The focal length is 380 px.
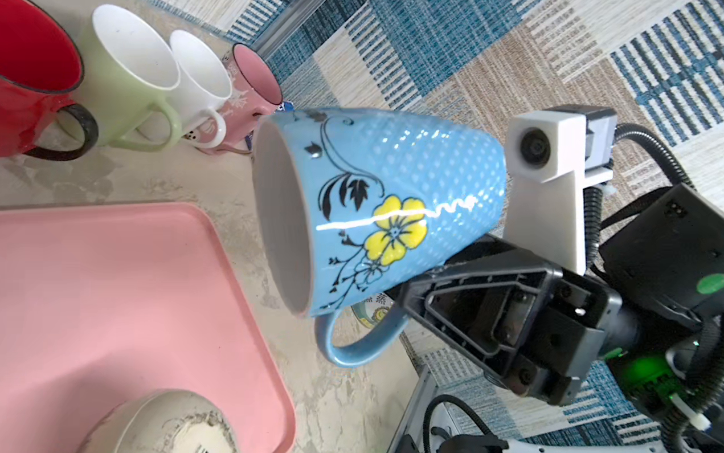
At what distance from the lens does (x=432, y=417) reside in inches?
27.08

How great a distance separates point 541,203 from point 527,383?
93 millimetres

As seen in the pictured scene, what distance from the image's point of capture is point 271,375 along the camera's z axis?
41.0 centimetres

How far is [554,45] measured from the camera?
67.0 centimetres

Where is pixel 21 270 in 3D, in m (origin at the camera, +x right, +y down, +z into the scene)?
(-0.247, 0.030, 0.248)

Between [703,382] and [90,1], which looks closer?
[703,382]

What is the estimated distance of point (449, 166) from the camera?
16.1 centimetres

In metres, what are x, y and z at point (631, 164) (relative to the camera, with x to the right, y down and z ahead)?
(0.409, -0.089, 0.650)

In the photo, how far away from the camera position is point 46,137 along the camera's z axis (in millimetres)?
311

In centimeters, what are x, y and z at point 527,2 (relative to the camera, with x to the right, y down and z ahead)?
(26.8, -34.7, 67.4)

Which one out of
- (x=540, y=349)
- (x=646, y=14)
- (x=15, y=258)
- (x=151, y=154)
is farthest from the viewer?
(x=646, y=14)

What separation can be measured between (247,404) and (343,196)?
0.312 metres

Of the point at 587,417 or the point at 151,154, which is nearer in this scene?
the point at 151,154

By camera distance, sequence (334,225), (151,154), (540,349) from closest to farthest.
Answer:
(334,225) → (540,349) → (151,154)

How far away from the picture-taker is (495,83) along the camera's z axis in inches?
27.76

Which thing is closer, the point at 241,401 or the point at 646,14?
the point at 241,401

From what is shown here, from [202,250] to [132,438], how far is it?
0.232 m

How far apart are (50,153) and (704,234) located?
440 mm

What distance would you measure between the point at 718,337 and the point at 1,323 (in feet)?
1.488

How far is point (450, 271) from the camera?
0.205m

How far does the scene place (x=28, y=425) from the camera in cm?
21.5

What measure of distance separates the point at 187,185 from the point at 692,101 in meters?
0.718

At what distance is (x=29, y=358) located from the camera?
230 millimetres
